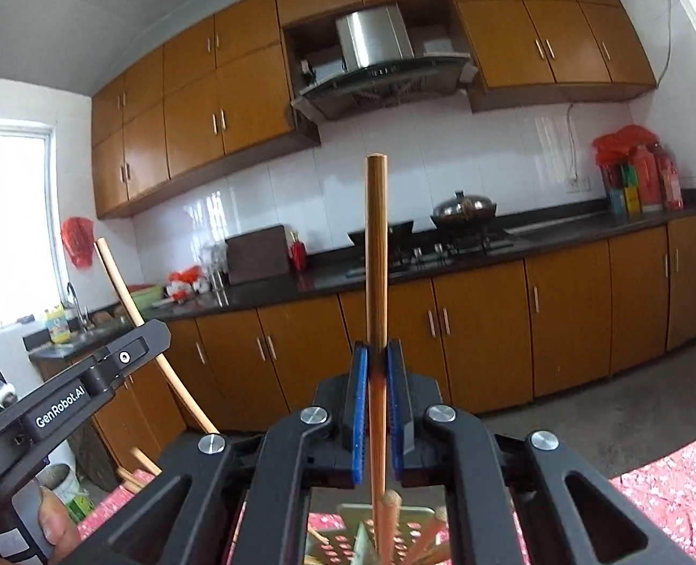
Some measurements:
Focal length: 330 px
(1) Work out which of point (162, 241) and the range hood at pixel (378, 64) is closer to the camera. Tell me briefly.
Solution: The range hood at pixel (378, 64) is closer to the camera.
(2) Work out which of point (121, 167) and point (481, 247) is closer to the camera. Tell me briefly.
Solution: Point (481, 247) is closer to the camera.
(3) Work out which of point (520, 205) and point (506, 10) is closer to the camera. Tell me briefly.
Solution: Point (506, 10) is closer to the camera.
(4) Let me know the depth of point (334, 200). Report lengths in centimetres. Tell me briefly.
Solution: Estimated at 183cm.
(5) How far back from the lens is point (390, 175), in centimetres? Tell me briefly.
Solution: Looks like 174cm.
